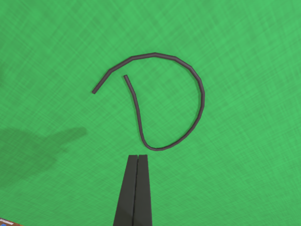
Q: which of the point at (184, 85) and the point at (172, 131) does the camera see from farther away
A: point at (172, 131)
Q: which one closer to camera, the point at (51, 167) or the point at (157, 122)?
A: point at (157, 122)
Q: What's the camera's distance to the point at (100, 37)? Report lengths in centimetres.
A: 14.8
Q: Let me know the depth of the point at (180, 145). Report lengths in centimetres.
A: 22.4
